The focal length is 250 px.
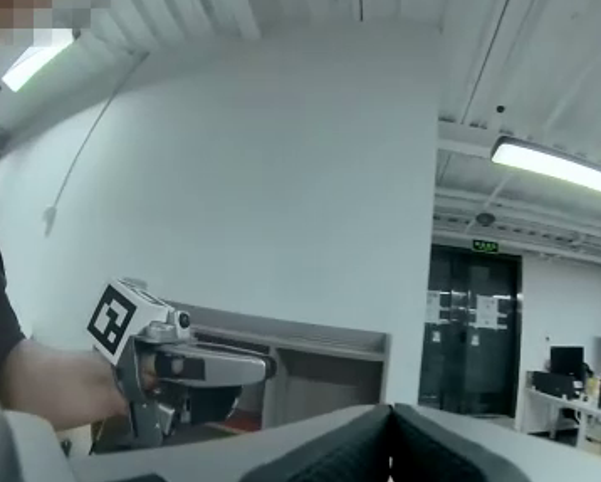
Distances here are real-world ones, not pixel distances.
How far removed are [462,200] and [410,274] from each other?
6.830 feet

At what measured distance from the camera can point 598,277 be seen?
215.1 cm

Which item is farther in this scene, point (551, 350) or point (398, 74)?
point (551, 350)

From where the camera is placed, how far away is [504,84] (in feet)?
3.828

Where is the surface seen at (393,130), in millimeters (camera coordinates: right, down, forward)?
(316, -417, 865)

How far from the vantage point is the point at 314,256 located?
0.769 m

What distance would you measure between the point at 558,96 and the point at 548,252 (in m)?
2.422

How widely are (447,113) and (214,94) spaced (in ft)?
4.977

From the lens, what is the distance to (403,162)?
2.638ft

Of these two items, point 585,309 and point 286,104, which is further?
point 585,309

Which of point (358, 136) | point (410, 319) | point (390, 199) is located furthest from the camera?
point (358, 136)

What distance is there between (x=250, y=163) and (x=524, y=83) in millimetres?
1686

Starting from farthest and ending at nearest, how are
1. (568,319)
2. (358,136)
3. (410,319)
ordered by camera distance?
1. (568,319)
2. (358,136)
3. (410,319)

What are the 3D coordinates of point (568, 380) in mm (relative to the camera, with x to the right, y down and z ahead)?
(2655, 1418, 1373)

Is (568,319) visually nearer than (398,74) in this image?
No

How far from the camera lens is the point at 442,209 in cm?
269.6

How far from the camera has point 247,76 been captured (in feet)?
3.996

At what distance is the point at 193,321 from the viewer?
0.792m

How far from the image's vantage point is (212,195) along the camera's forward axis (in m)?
0.973

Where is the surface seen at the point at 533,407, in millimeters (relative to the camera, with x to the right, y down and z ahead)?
(3018, 2278, 1993)

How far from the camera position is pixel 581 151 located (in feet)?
3.968

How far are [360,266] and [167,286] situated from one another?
2.198ft

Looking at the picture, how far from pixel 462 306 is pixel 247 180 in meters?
3.286
